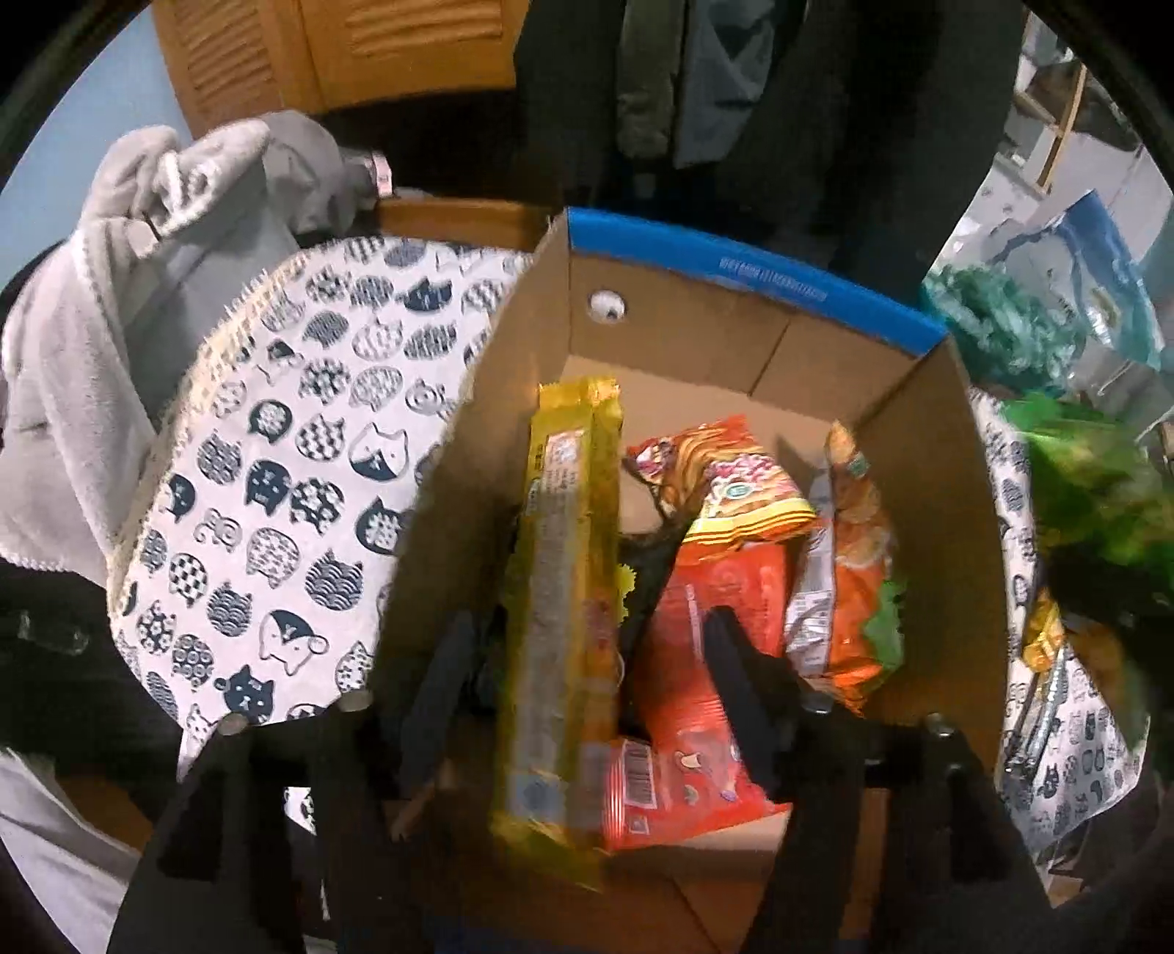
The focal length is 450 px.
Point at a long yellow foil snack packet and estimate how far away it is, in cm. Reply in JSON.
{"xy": [564, 587], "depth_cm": 15.4}
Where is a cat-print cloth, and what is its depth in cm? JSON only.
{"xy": [278, 469], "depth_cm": 25.4}
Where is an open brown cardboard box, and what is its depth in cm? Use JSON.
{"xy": [734, 344], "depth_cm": 24.7}
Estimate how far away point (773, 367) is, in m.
0.253
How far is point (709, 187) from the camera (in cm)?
44.5
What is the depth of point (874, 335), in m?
0.204
